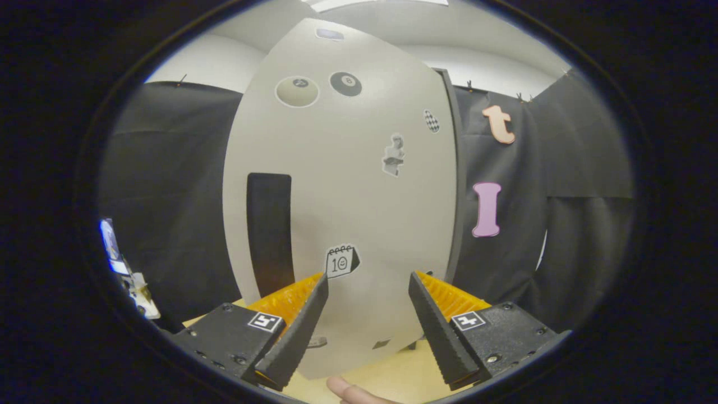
Please report the distance between the lens and the point at (x=478, y=114).

744 mm

what is the distance from camera to the point at (x=468, y=105) minus the distance to the point at (x=247, y=316)

689 mm

Give me the depth of the point at (x=501, y=284).

776 mm

